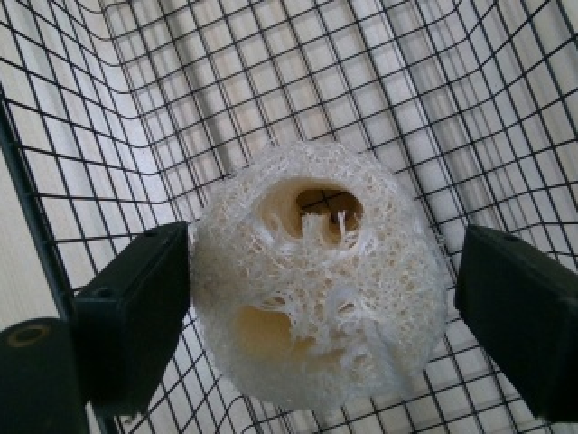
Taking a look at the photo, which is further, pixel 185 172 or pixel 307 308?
pixel 185 172

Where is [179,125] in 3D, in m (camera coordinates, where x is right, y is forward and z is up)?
(-0.049, 0.175, 0.041)

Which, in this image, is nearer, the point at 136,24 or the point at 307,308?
the point at 307,308

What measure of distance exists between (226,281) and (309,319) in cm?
2.1

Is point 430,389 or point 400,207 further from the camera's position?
point 430,389

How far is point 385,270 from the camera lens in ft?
0.275

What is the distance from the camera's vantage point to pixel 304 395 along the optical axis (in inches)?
3.49

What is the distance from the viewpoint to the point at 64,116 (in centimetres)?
18.1

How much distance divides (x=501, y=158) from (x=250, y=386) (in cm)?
13.4

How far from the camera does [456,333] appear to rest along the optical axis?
164 mm

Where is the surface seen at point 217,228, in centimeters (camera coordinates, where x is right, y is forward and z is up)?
(-1.5, 8.3, -0.2)

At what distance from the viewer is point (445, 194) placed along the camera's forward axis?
164 millimetres

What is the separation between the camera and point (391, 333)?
0.273ft

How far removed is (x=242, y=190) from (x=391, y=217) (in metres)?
0.031

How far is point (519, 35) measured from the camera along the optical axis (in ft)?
0.522

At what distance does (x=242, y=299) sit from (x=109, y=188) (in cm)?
11.6

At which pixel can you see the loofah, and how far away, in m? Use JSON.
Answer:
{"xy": [318, 286], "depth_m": 0.087}

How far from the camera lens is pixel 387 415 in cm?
16.7
